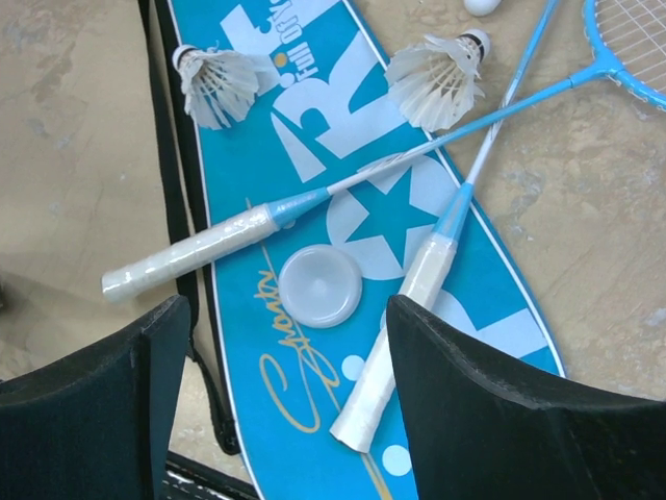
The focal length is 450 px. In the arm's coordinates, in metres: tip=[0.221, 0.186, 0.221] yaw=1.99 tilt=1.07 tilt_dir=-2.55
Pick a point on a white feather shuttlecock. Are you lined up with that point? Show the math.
White feather shuttlecock: pixel (218, 72)
Where the gripper would land if it went straight down: (373, 315)
Gap right in the image ~ -0.111 m
Gap up in the image ~ 0.193 m
Image right, in the arm's axes = (cos(yaw), sin(yaw)) = (cos(1.99), sin(1.99)) = (-0.407, 0.913)
Image up, in the arm's axes = (-sin(yaw), cos(yaw)) = (-0.913, -0.407)
Move = gap right * image right + gap up * image up = -0.111 * (-0.407, 0.913) + 0.193 * (-0.913, -0.407) = (-0.131, -0.180) m
Goal = tip + move = (0.221, 0.186) + (-0.131, -0.180) = (0.090, 0.006) m
Length of the move = sqrt((-0.131)**2 + (-0.180)**2) = 0.223 m
Lined up (within 0.02 m)? 0.223 >= 0.02, so no
